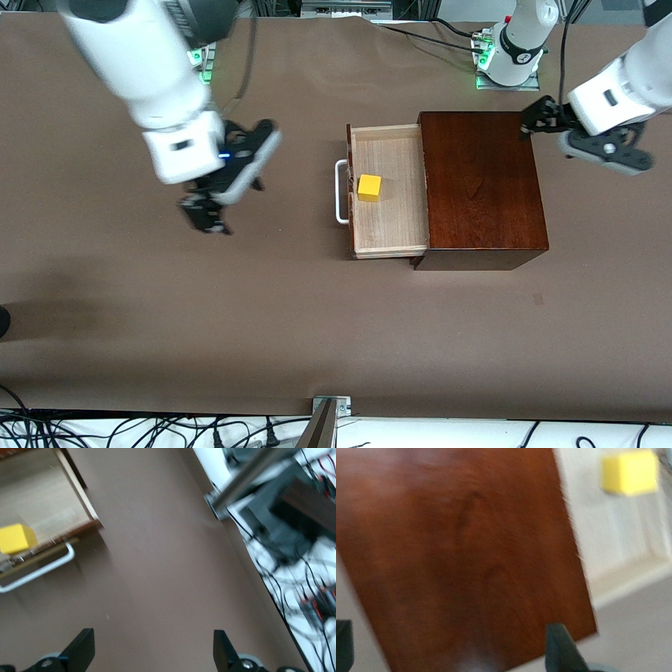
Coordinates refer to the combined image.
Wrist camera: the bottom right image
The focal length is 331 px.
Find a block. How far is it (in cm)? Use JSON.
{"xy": [628, 473], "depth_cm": 43.5}
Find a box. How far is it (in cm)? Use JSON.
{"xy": [447, 526], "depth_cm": 35.4}
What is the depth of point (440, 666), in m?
0.393
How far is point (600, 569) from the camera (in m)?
0.511
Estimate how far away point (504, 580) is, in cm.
38.0
